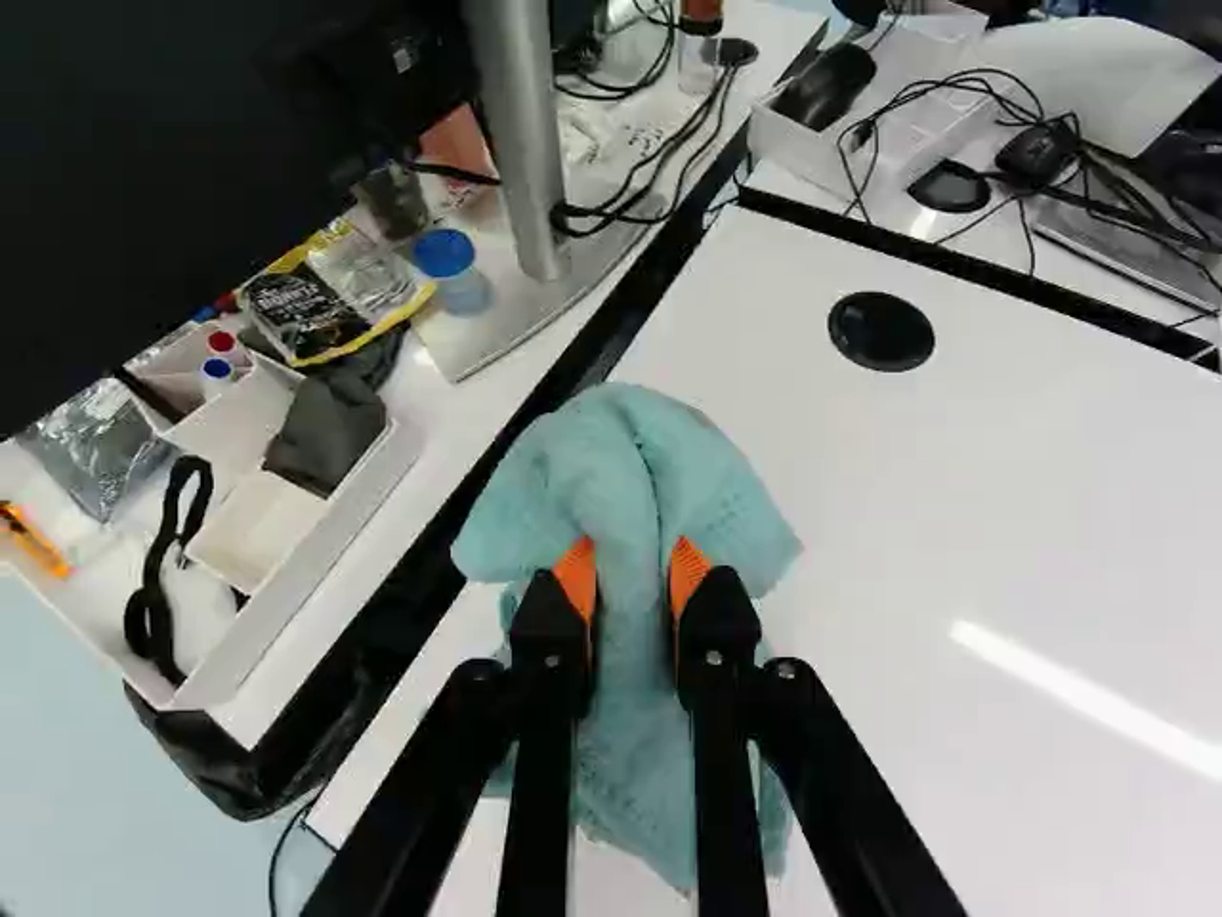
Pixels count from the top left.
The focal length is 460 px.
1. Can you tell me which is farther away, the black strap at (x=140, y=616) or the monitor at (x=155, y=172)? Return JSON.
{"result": "black strap"}
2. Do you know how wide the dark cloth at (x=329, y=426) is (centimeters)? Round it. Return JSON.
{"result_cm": 7}
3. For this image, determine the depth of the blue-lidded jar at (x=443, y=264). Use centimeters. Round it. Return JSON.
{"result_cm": 42}
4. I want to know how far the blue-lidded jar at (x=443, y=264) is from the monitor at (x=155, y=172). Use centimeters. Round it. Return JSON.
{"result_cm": 21}
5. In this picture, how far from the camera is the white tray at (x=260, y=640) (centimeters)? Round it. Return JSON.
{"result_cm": 31}
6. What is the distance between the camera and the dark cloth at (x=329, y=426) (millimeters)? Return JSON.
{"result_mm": 334}
